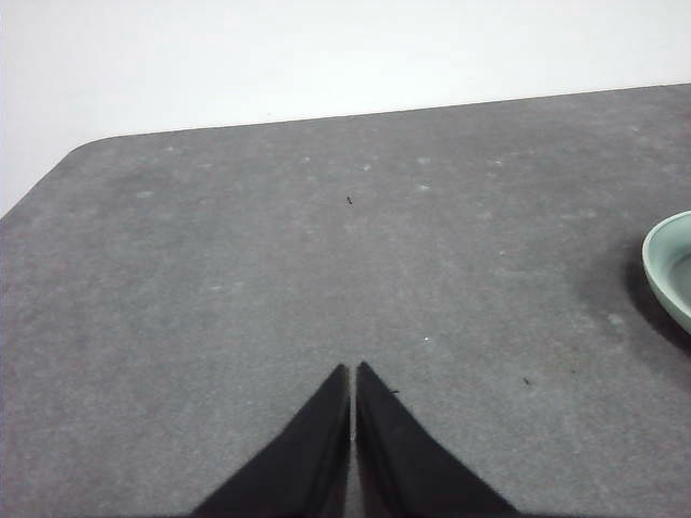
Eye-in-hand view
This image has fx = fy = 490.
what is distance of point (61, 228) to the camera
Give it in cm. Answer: Approximately 46.2 cm.
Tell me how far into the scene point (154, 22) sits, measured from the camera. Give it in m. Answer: 0.618 m, roughly.
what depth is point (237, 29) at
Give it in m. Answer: I'd estimate 0.633 m.
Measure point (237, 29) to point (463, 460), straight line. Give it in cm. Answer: Close to 58.9 cm.
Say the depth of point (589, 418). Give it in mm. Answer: Approximately 248 mm.
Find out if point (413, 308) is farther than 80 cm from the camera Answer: No
